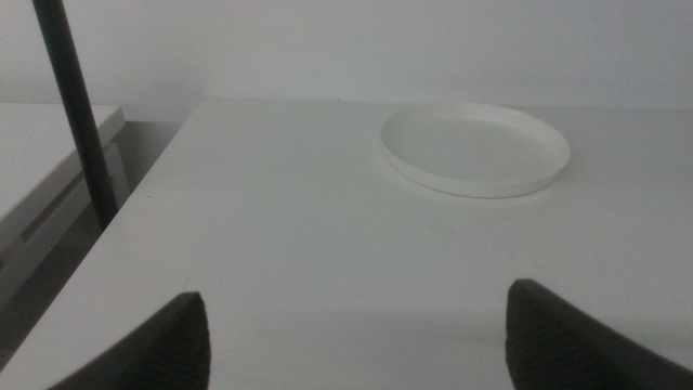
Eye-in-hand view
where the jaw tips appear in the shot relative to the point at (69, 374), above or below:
above
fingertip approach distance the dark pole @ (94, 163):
30.6 centimetres
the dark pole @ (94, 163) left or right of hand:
left
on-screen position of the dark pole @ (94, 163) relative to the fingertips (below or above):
above
